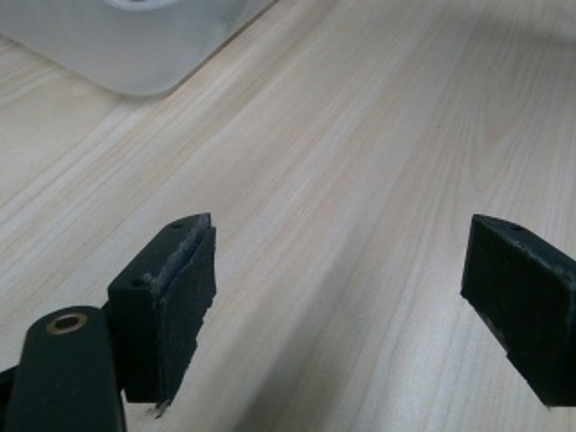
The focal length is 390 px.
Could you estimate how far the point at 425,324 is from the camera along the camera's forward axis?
148mm

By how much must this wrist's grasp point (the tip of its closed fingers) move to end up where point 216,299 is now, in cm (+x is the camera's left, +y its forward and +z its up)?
(4.0, 2.7, -2.2)

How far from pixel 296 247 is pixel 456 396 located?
0.261 ft

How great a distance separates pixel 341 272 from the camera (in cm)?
15.4

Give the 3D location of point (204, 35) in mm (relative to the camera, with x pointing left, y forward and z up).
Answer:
(43, 202, 93)

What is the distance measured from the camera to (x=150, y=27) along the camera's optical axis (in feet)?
0.659

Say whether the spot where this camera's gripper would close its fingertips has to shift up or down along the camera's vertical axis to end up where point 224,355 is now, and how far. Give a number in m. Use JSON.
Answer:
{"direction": "down", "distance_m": 0.039}

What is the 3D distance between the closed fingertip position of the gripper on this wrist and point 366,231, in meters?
0.057

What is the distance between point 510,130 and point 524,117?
0.020 metres

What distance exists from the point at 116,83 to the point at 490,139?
195mm

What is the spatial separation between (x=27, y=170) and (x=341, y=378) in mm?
140

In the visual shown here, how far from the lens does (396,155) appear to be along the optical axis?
194mm

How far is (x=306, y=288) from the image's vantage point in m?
0.148

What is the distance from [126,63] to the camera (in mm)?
185

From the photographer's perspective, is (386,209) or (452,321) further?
(386,209)

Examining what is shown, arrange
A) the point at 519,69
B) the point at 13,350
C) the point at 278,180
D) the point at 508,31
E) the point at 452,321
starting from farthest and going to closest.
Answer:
1. the point at 508,31
2. the point at 519,69
3. the point at 278,180
4. the point at 452,321
5. the point at 13,350

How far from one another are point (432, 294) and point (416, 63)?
15.4cm

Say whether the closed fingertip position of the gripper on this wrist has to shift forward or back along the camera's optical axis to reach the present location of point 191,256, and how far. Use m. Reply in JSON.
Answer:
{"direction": "back", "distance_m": 0.036}

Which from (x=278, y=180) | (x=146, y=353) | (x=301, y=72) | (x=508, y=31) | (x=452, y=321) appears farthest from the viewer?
(x=508, y=31)

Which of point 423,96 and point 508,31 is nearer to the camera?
point 423,96

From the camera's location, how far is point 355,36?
244 mm

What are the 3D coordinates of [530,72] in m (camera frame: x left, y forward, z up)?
(-0.167, 0.260, 0.099)

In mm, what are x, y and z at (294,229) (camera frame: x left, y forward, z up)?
(-3, 161, -6)

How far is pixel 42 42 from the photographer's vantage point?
0.182 m

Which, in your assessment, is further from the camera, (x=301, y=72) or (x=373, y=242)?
(x=301, y=72)

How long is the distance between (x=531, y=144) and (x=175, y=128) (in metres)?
0.196

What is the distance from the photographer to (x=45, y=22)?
0.630 feet
